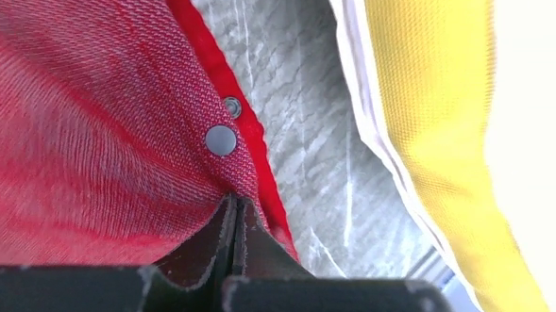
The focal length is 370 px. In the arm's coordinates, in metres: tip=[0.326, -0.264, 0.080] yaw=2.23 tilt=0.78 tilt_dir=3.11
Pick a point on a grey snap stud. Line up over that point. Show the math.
Grey snap stud: at (221, 139)
Spot straight below the gripper: (229, 198)
Offset right in the image ≈ -0.002 m
Offset up in the image ≈ 0.025 m
Image right, in the arm's axes = (cos(yaw), sin(yaw)) = (cos(2.23), sin(2.23)) = (-0.612, 0.790)
Image up, in the arm's axes = (-sin(yaw), cos(yaw)) = (-0.790, -0.612)
Move = offset right · image right + offset up · image up = -0.002 · (-0.612, 0.790) + 0.025 · (-0.790, -0.612) = (-0.019, -0.017) m
New position = tip + move = (0.326, -0.264) + (-0.019, -0.017) = (0.307, -0.281) m
Length of the move = √((-0.019)² + (-0.017)²) = 0.025 m
Lined up to begin with (within 0.02 m)? 0.025 ≥ 0.02, so no
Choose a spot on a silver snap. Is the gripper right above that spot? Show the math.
Silver snap: at (235, 106)
Spot straight below the gripper: (229, 198)
Offset right in the image ≈ 0.016 m
Offset up in the image ≈ 0.034 m
Image right, in the arm's axes = (cos(yaw), sin(yaw)) = (cos(2.23), sin(2.23)) = (-0.612, 0.790)
Image up, in the arm's axes = (-sin(yaw), cos(yaw)) = (-0.790, -0.612)
Move = offset right · image right + offset up · image up = 0.016 · (-0.612, 0.790) + 0.034 · (-0.790, -0.612) = (-0.037, -0.008) m
New position = tip + move = (0.326, -0.264) + (-0.037, -0.008) = (0.289, -0.272) m
Length of the move = √((-0.037)² + (-0.008)²) = 0.038 m
Lined up (within 0.02 m)? 0.038 ≥ 0.02, so no
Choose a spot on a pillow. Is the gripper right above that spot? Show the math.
Pillow: at (447, 26)
Spot straight below the gripper: (229, 198)
Offset right in the image ≈ 0.045 m
Offset up in the image ≈ 0.068 m
Image right, in the arm's axes = (cos(yaw), sin(yaw)) = (cos(2.23), sin(2.23)) = (-0.612, 0.790)
Image up, in the arm's axes = (-sin(yaw), cos(yaw)) = (-0.790, -0.612)
Move = offset right · image right + offset up · image up = 0.045 · (-0.612, 0.790) + 0.068 · (-0.790, -0.612) = (-0.081, -0.006) m
New position = tip + move = (0.326, -0.264) + (-0.081, -0.006) = (0.245, -0.270) m
Length of the move = √((-0.081)² + (-0.006)²) = 0.081 m
Lined up (within 0.02 m)? 0.081 ≥ 0.02, so no
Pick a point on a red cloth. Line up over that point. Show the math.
Red cloth: at (92, 76)
Spot straight below the gripper: (229, 198)
Offset right in the image ≈ -0.043 m
Offset up in the image ≈ 0.049 m
Image right, in the arm's axes = (cos(yaw), sin(yaw)) = (cos(2.23), sin(2.23)) = (-0.612, 0.790)
Image up, in the arm's axes = (-sin(yaw), cos(yaw)) = (-0.790, -0.612)
Move = offset right · image right + offset up · image up = -0.043 · (-0.612, 0.790) + 0.049 · (-0.790, -0.612) = (-0.012, -0.064) m
New position = tip + move = (0.326, -0.264) + (-0.012, -0.064) = (0.314, -0.328) m
Length of the move = √((-0.012)² + (-0.064)²) = 0.065 m
Lined up to begin with (within 0.02 m)? 0.065 ≥ 0.02, so no
